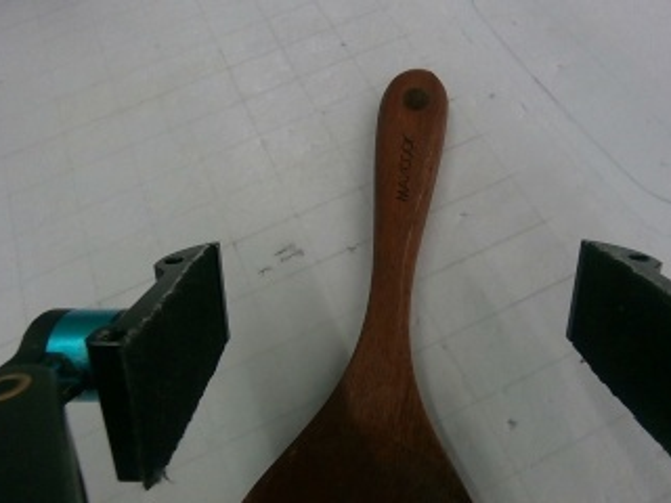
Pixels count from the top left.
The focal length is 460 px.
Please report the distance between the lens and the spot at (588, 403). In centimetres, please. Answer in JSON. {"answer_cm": 12}
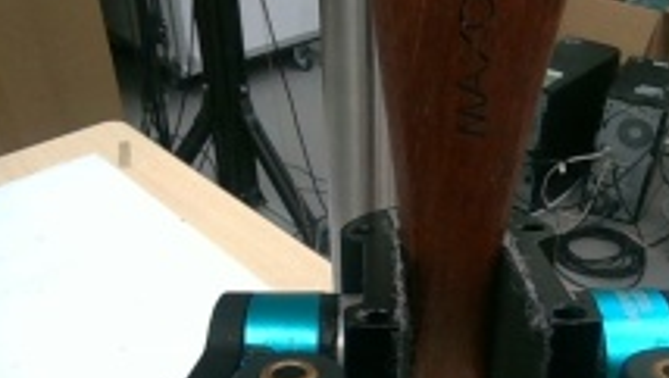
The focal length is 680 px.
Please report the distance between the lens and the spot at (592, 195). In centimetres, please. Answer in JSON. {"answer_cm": 173}
